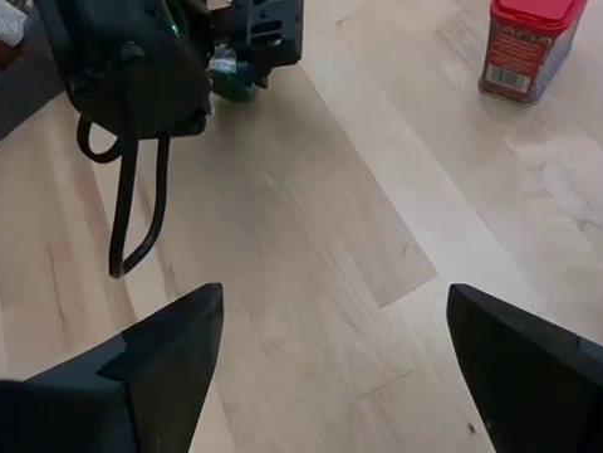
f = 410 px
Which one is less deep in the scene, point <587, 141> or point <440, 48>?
Point <587, 141> is in front.

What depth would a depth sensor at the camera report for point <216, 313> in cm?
The camera is 9.7 cm from point <216, 313>.

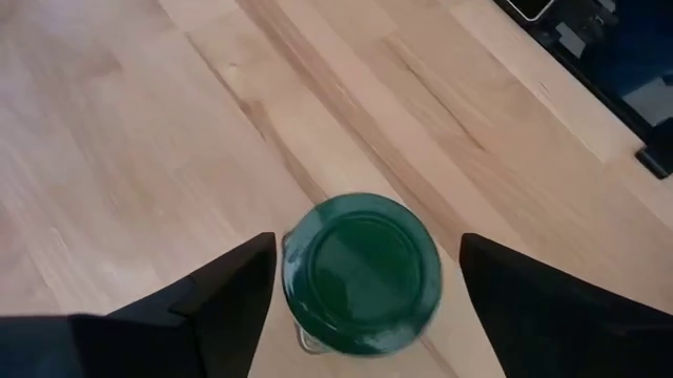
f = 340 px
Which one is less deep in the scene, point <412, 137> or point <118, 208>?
Point <118, 208> is in front.

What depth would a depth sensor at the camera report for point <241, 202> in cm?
The camera is 20.3 cm from point <241, 202>.

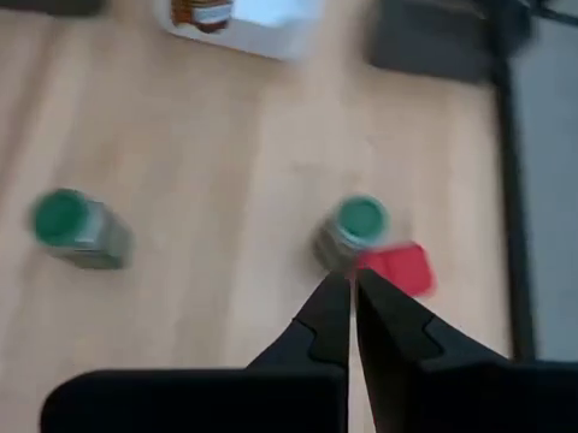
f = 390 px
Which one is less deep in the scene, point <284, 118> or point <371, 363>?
Point <371, 363> is in front.

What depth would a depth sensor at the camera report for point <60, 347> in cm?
The camera is 35.9 cm from point <60, 347>.

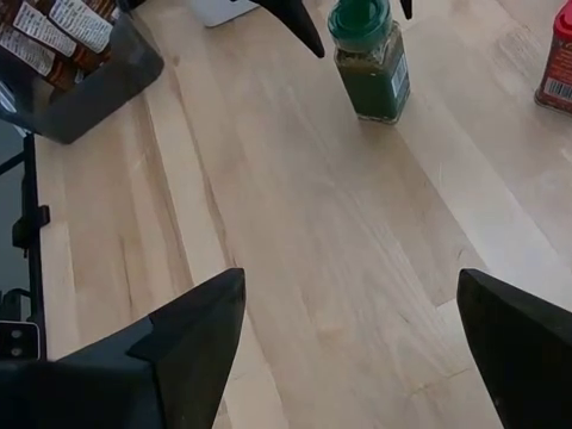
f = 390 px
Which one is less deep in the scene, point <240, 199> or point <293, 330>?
Point <293, 330> is in front.

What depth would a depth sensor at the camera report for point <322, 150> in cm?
The camera is 36.6 cm from point <322, 150>.

